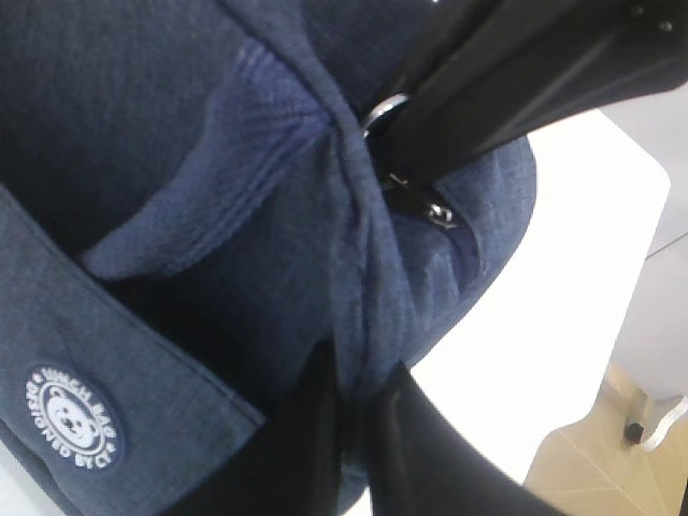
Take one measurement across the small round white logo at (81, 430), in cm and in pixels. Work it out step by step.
Physical size ≈ 3.3 cm
Opposite edges: (35, 368), (108, 465)
Size in pixels = √((108 - 35)² + (465 - 368)²) = 121 px
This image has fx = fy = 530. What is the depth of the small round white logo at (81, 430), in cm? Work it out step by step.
Depth = focal length × physical size / size in pixels = 530 × 3.3 / 121 = 14.5 cm
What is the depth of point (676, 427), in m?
1.603
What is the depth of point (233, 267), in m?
0.128
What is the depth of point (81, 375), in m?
0.138
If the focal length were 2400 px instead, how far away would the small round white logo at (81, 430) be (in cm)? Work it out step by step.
Depth = focal length × physical size / size in pixels = 2400 × 3.3 / 121 = 65.5 cm
